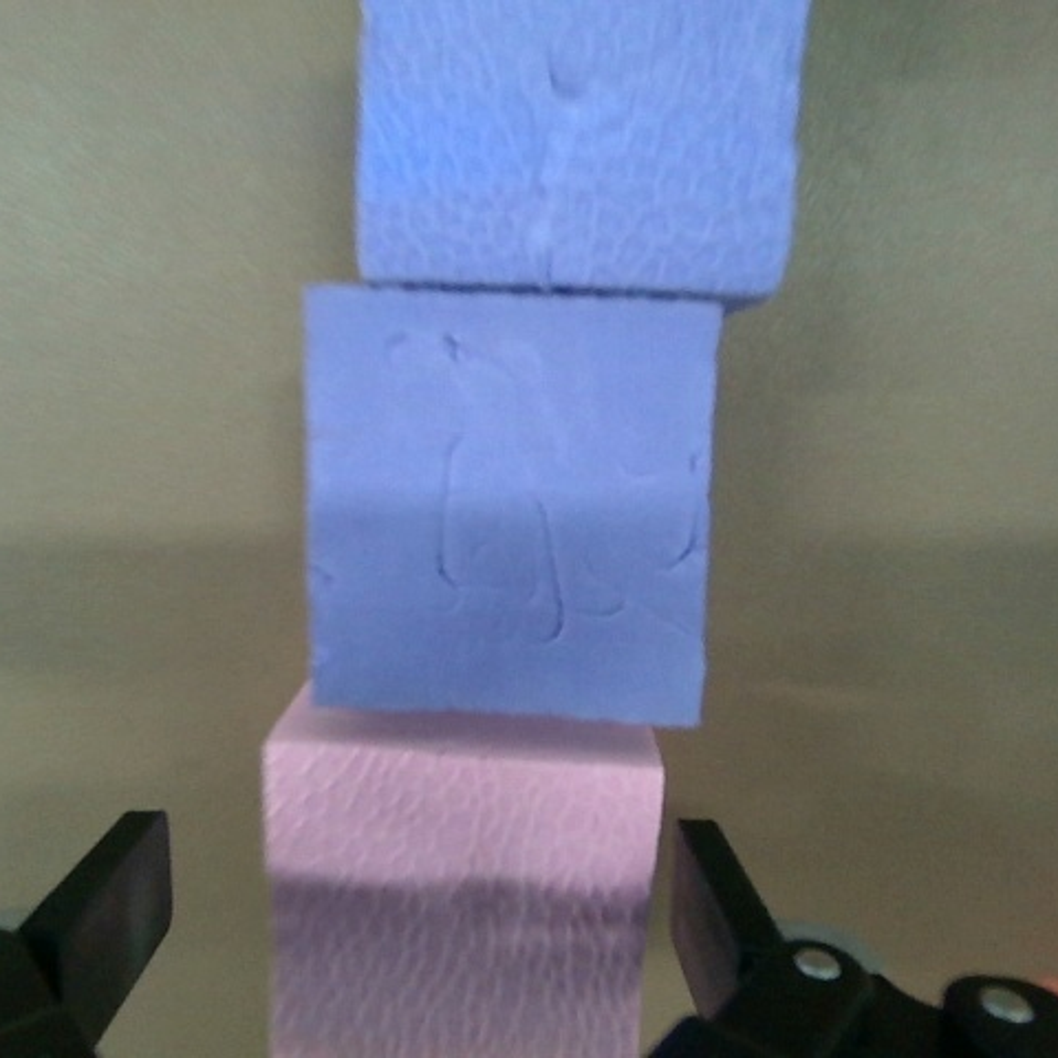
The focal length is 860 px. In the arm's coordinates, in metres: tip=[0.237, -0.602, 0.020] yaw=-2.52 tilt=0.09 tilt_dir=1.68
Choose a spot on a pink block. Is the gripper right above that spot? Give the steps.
Pink block: pixel (461, 891)
Spot straight below the gripper: (422, 861)
Gap right in the image ~ 0.010 m
Gap up in the image ~ 0.010 m, after correcting for the viewing angle (in raw pixels, the point is below the landing spot)
Image right, in the arm's axes = (cos(yaw), sin(yaw)) = (cos(-2.52), sin(-2.52)) = (-0.813, -0.582)
Image up, in the arm's axes = (-sin(yaw), cos(yaw)) = (0.582, -0.813)
Move = gap right * image right + gap up * image up = 0.010 * (-0.813, -0.582) + 0.010 * (0.582, -0.813) = (-0.002, -0.014) m
Goal = tip + move = (0.237, -0.602) + (-0.002, -0.014) = (0.235, -0.616) m
Length of the move = sqrt((-0.002)**2 + (-0.014)**2) = 0.014 m
Lined up (within 0.02 m)? 0.014 < 0.02, so yes
